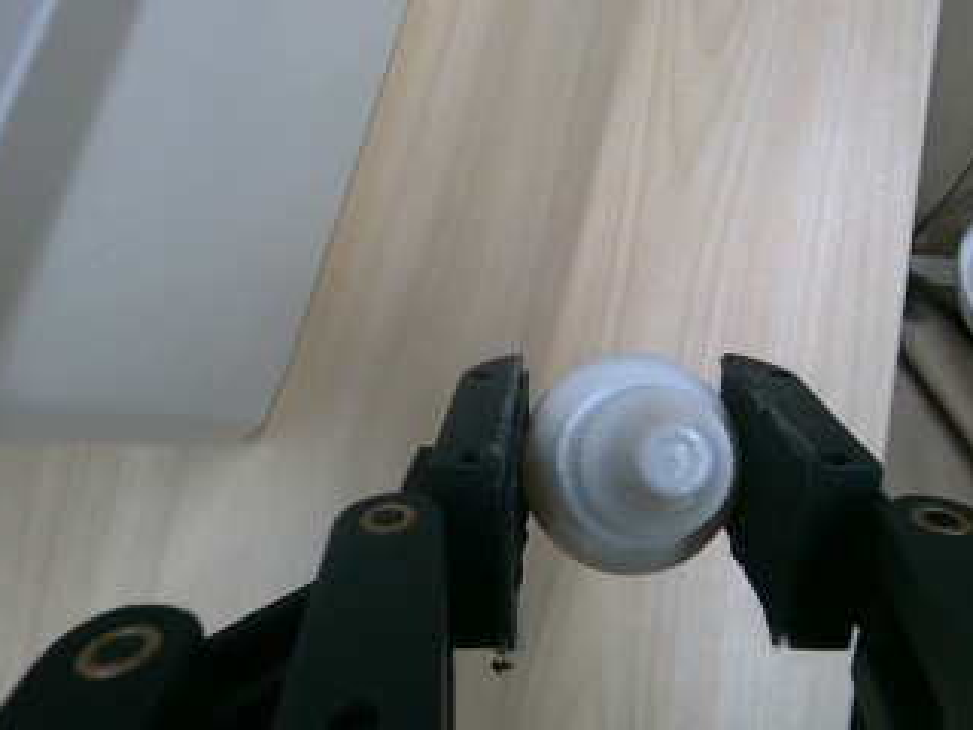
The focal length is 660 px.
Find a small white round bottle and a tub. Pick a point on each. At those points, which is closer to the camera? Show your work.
Small white round bottle: pixel (627, 457), depth ≈ 8.3 cm
Tub: pixel (117, 229), depth ≈ 10.4 cm
Comparison: 8.3 < 10.4
Closer to the camera: small white round bottle
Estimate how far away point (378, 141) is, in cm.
19.9
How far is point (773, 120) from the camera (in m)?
0.204
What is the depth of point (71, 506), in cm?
18.2
